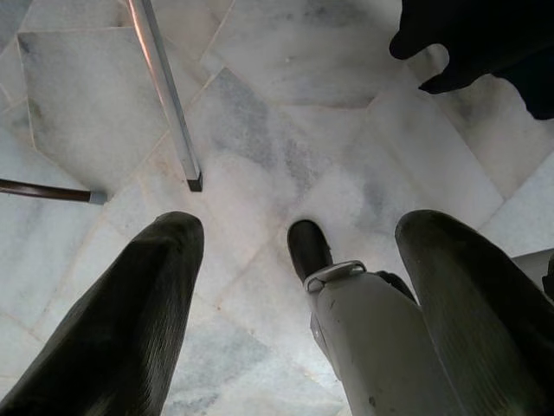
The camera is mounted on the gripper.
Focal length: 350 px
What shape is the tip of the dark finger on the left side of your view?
The tip of the left finger is rounded.
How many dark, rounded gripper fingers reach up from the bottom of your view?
Two dark gripper fingers reach up from the bottom.
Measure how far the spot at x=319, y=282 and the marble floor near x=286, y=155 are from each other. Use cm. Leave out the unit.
32.3
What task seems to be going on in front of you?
Possibly moving or reaching above a stone floor
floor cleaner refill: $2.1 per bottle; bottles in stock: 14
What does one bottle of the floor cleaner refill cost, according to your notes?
One bottle of the floor cleaner refill costs $2.1.
